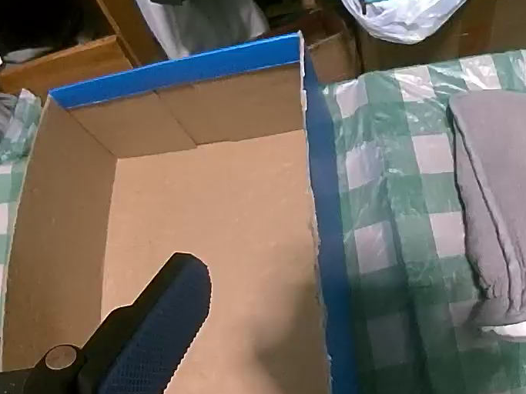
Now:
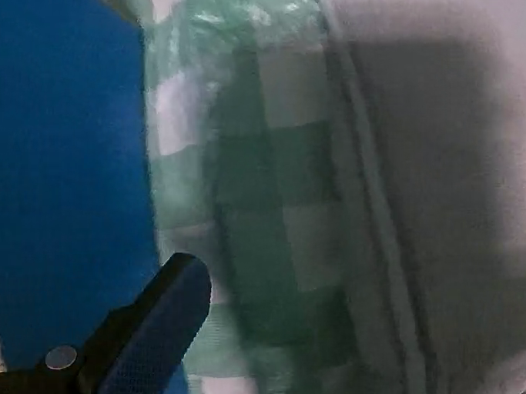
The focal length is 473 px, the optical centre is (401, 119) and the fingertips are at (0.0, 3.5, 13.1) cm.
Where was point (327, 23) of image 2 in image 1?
[451, 120]
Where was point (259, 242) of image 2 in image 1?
[416, 230]
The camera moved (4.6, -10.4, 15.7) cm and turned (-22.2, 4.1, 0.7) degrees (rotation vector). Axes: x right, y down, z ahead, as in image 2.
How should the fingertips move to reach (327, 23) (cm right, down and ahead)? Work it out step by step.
Same point in image 1: (451, 120)
Lens distortion: small
Without the rotation = (451, 120) rotated by (22.2, -4.1, -0.7) degrees = (418, -73)
Disparity in y = -73 - 23 = -96 px
Pixels from centre = -73 - 119 = -192 px
Depth = (focal length * move down - pixels from centre * move ahead) / disparity = (473 * (-10.4) - (-192) * 15.7) / (-96) = (-4919.2 - (-3014.4)) / (-96) = -1904.8 / (-96) = 19.8 cm
Right of the camera ≈ -3.2 cm
Down from the camera ≈ -4.2 cm
From the fingertips = (right, down, depth) - fingertips = (-3.2, -4.2, 19.8) - (0.0, 3.5, 13.1) = (-3.2, -7.7, 6.7) cm
If I closed now, would that point be between the fingertips? no
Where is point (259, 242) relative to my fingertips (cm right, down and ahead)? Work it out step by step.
Same point in image 1: (416, 230)
Lens distortion: noticeable, but triangulation still works here
Without the rotation = (416, 230) rotated by (22.2, -4.1, -0.7) degrees = (382, 44)
Disparity in y = 44 - 242 = -198 px
Pixels from centre = 44 - 119 = -75 px
Depth = (focal length * move down - pixels from centre * move ahead) / disparity = (473 * (-10.4) - (-75) * 15.7) / (-198) = (-4919.2 - (-1177.5)) / (-198) = -3741.7 / (-198) = 18.9 cm
Right of the camera ≈ -6.0 cm
Down from the camera ≈ 5.2 cm
From the fingertips = (right, down, depth) - fingertips = (-6.0, 5.2, 18.9) - (0.0, 3.5, 13.1) = (-6.0, 1.7, 5.8) cm
If I closed now, would that point be between the fingertips? no
